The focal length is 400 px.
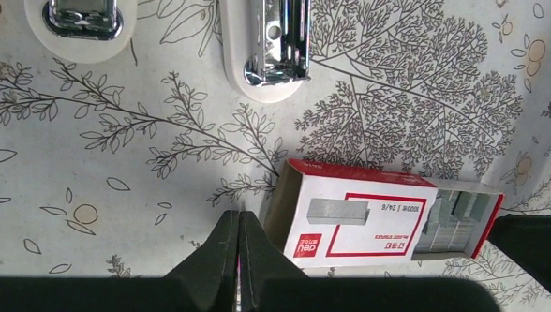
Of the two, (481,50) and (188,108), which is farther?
(481,50)

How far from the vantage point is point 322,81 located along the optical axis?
148 millimetres

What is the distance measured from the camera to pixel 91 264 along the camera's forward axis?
5.23 inches

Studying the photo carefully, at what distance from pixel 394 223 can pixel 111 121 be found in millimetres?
114

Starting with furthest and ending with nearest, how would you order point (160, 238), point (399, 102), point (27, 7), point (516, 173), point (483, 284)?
1. point (483, 284)
2. point (516, 173)
3. point (399, 102)
4. point (160, 238)
5. point (27, 7)

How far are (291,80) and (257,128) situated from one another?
0.094 feet

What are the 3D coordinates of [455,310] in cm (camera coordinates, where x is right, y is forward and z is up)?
(1.4, 3.3, -1.2)

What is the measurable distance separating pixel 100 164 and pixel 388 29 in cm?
11.3

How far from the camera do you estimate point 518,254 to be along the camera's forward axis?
8.06 inches

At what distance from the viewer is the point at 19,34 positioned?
10.3cm

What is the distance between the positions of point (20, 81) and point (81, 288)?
9.8 cm

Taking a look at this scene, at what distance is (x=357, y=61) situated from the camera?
0.152 meters

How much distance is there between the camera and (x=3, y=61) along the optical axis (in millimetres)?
103

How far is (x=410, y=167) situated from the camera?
0.182 meters

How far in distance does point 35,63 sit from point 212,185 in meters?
0.068

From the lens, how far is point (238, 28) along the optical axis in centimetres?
11.9

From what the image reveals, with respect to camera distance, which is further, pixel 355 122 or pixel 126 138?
pixel 355 122

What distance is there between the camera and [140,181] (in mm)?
131

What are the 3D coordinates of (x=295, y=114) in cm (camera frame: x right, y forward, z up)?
(0.7, 14.8, 1.5)

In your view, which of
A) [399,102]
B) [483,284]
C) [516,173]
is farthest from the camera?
[483,284]

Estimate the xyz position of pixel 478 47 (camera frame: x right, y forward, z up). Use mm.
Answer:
(85, 176, 46)

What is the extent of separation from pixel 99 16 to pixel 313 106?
3.14 inches

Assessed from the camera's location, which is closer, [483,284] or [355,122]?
[355,122]
